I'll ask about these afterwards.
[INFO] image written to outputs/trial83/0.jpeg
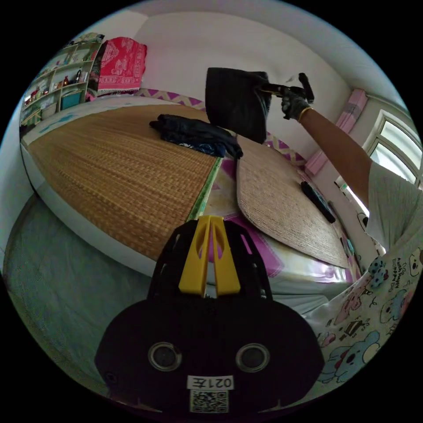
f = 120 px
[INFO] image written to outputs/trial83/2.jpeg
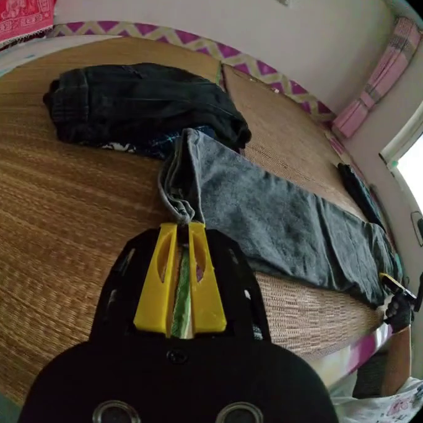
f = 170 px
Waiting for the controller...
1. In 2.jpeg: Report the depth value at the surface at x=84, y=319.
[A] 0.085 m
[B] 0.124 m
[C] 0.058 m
B
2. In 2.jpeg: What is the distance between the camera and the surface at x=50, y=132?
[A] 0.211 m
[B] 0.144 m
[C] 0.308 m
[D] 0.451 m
A
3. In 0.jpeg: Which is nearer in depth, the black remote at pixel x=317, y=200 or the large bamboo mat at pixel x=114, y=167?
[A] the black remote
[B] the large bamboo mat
B
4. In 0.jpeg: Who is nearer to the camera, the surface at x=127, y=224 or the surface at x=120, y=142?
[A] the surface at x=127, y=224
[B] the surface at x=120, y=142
A
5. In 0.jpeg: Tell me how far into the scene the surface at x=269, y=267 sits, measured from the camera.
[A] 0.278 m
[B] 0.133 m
A
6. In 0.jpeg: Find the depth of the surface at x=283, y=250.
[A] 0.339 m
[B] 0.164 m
A
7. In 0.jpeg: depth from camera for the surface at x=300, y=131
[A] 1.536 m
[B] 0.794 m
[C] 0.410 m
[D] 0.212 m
A
